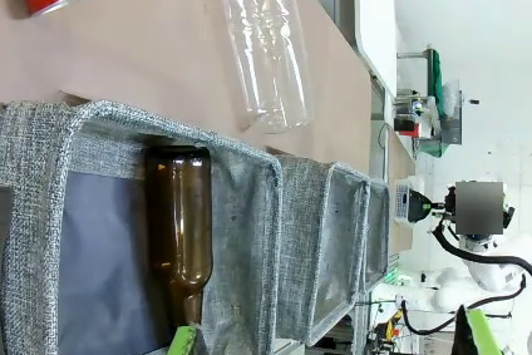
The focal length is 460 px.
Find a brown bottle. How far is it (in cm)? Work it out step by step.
Location: (177, 169)
Edges: (149, 237), (211, 235)
Apparent size = √((211 − 149)² + (237 − 235)²) = 62 px
Physical size ≈ 5.3 cm
Distance = focal length × physical size / apparent size = 460 × 5.3 / 62 = 39.3 cm
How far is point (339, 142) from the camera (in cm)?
90.9
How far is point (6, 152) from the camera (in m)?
0.23
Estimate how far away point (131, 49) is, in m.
0.36
